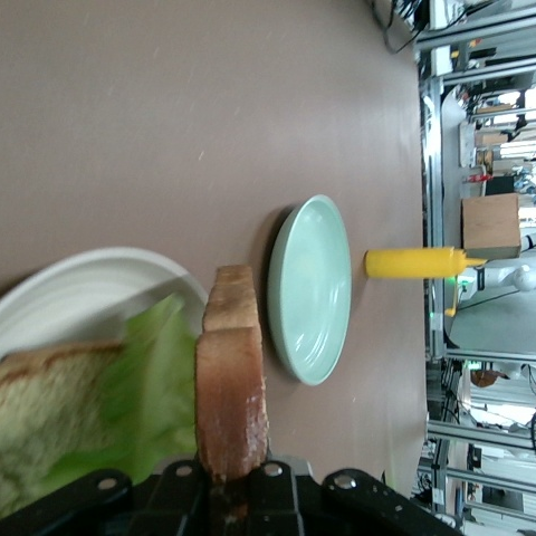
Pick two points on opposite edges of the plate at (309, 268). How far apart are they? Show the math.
True size ~ 19.5 cm
Edges: (304, 382), (314, 197)
Apparent size = sqrt((314 - 304)**2 + (382 - 197)**2) = 185 px
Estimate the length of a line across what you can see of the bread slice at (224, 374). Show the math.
True size ~ 1.9 cm
Edges: (195, 375), (262, 373)
Apparent size = sqrt((262 - 195)**2 + (375 - 373)**2) = 67 px
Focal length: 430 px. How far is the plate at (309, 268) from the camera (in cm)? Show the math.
Depth = focal length * true size / apparent size = 430 * 19.5 / 185 = 45.3 cm
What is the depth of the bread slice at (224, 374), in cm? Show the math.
Depth = focal length * true size / apparent size = 430 * 1.9 / 67 = 12.2 cm
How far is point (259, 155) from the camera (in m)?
0.404
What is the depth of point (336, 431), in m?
0.608
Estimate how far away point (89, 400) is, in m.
0.207
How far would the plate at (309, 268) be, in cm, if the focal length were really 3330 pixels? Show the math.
Depth = focal length * true size / apparent size = 3330 * 19.5 / 185 = 351.0 cm
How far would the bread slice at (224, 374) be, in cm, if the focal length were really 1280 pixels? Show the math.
Depth = focal length * true size / apparent size = 1280 * 1.9 / 67 = 36.3 cm
